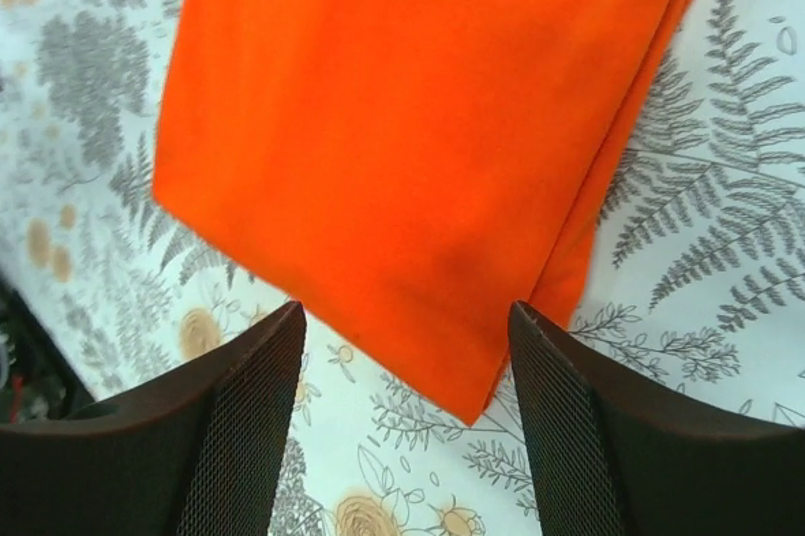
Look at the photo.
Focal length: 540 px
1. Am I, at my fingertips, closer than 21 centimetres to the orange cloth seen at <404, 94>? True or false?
True.
